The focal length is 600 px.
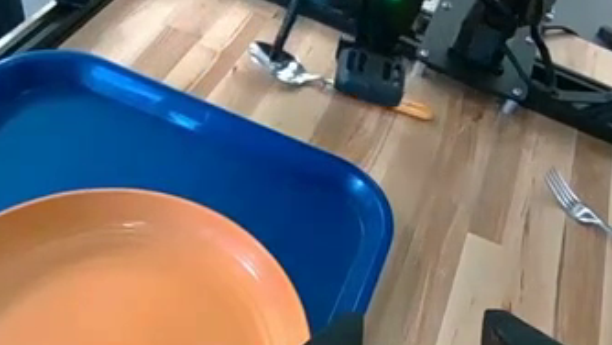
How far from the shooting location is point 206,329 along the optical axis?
41.3 cm

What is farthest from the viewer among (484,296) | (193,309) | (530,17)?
(530,17)

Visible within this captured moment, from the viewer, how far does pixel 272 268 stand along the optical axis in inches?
16.44

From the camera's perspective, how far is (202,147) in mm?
536

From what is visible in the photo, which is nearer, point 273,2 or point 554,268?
point 554,268

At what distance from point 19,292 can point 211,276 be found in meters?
0.12

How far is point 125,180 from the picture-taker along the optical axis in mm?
499

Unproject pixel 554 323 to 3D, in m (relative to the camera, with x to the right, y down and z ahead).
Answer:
(0.209, 0.126, 0.468)

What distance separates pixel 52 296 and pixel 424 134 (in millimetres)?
362

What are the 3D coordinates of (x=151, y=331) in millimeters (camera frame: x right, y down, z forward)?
(-104, 108, 407)

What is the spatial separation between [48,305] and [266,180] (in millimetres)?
197

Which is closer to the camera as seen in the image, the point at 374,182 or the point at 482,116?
the point at 374,182

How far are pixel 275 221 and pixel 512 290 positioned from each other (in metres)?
0.21

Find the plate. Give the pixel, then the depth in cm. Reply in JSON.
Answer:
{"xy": [61, 333], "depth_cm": 39.8}

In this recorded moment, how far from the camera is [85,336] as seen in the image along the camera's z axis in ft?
1.31

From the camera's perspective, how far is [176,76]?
0.59m

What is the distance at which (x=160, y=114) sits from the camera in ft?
1.80

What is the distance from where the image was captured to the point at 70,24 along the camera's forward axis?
0.59 metres
